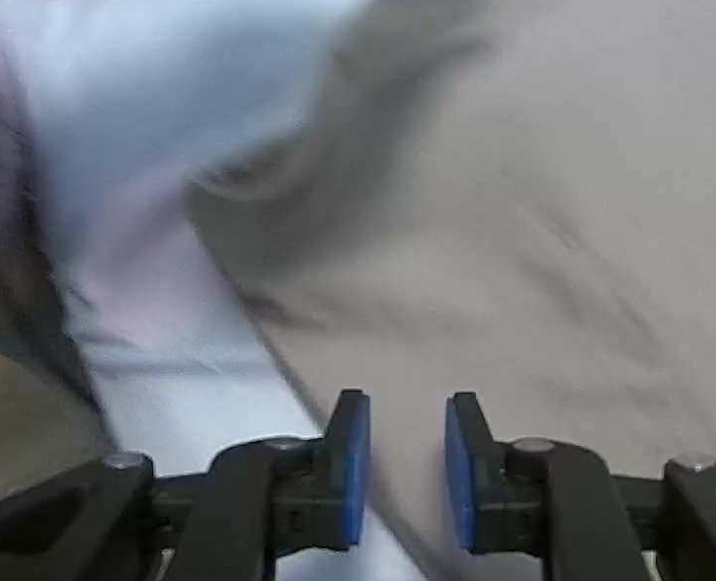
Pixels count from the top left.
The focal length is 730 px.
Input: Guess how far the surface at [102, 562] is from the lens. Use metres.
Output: 0.068 metres
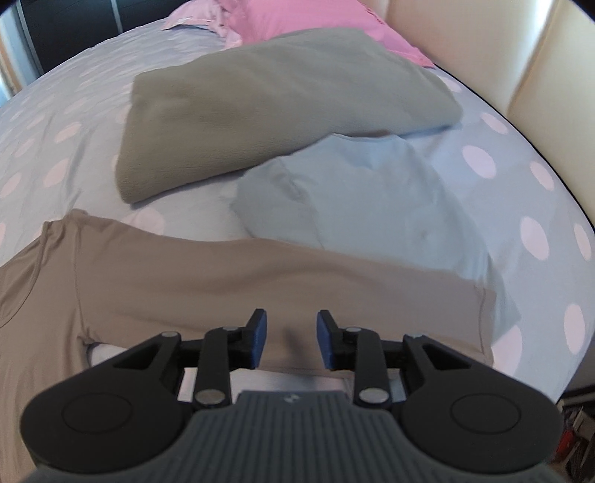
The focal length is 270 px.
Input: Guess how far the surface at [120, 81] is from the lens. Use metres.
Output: 0.494 metres
